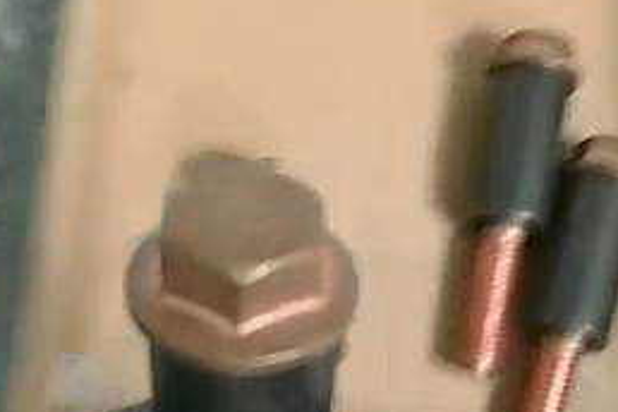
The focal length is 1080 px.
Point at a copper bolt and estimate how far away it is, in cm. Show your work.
Position in the image: (497, 255)
Edge pixels: (476, 374), (503, 224)
Apparent size = sqrt((503 - 476)^2 + (374 - 224)^2) = 152 px
Physical size: about 3.3 cm
Depth = focal length * physical size / apparent size = 1080 * 3.3 / 152 = 23.4 cm
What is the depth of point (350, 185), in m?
0.242
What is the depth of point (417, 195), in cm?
24.3
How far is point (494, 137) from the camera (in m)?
0.236
